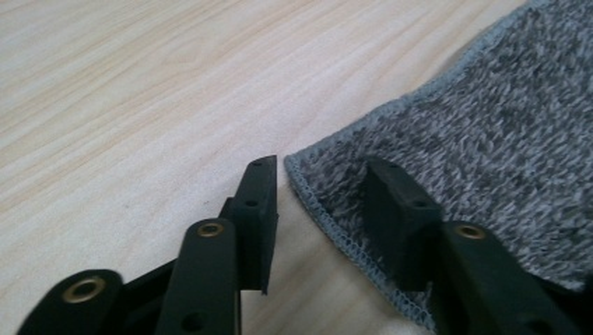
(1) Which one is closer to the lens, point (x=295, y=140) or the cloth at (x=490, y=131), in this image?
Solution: cloth at (x=490, y=131)
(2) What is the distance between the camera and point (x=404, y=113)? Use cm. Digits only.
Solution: 11
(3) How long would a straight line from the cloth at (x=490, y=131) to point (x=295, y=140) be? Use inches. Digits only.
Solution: 3
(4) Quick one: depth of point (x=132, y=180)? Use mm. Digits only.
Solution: 119
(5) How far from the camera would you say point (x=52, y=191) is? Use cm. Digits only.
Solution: 12
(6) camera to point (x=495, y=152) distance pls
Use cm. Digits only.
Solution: 10
